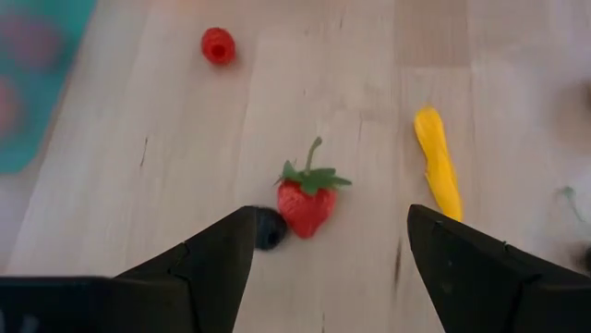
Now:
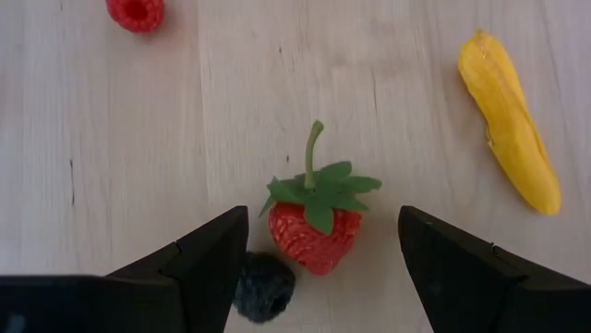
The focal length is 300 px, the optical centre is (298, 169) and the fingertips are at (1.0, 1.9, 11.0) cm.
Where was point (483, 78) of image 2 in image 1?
[426, 132]
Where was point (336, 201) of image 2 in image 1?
[322, 184]
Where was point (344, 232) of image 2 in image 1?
[322, 206]
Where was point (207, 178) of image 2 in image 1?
[238, 164]
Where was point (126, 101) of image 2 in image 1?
[194, 107]
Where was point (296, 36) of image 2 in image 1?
[317, 85]
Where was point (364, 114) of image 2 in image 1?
[350, 141]
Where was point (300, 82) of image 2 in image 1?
[313, 116]
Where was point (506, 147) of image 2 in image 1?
[434, 176]
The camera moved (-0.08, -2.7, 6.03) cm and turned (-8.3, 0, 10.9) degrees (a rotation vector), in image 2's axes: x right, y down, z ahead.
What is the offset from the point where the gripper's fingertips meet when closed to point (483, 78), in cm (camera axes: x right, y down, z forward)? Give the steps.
Same point in image 1: (426, 132)
Lens distortion: small
With the camera's turn undone = (426, 132) rotated by (8.3, 0, -10.9) degrees = (417, 62)
Shift in x = 417 - 483 = -66 px
Pixels from centre = 417 - 298 = 119 px
Depth = (focal length * move right - pixels from centre * move ahead) / shift = (300 * (-0.08) - 119 * 6.03) / (-66) = (-24 - 717.57) / (-66) = -741.57 / (-66) = 11.2 cm
Right of the camera = (x - centre x) * depth / focal length = (483 - 298) * 11.2 / 300 = 6.9 cm
Down from the camera = (y - centre y) * depth / focal length = (78 - 169) * 11.2 / 300 = -3.4 cm
From the fingertips = (right, down, depth) - fingertips = (6.9, -3.4, 11.2) - (1.0, 1.9, 11.0) = (5.9, -5.3, 0.2) cm
Between the fingers? no
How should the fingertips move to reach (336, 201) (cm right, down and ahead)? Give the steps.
Same point in image 1: (322, 184)
Lens distortion: small
With the camera's turn undone = (322, 184) rotated by (8.3, 0, -10.9) degrees = (320, 136)
Shift in y = 136 - 201 = -65 px
Pixels from centre = 136 - 169 = -33 px
Depth = (focal length * move down - pixels from centre * move ahead) / shift = (300 * (-2.7) - (-33) * 6.03) / (-65) = (-810 - (-198.99)) / (-65) = -611.01 / (-65) = 9.4 cm
Right of the camera = (x - centre x) * depth / focal length = (336 - 298) * 9.4 / 300 = 1.2 cm
Down from the camera = (y - centre y) * depth / focal length = (201 - 169) * 9.4 / 300 = 1.0 cm
From the fingertips = (right, down, depth) - fingertips = (1.2, 1.0, 9.4) - (1.0, 1.9, 11.0) = (0.2, -0.9, -1.6) cm
Between the fingers? maybe
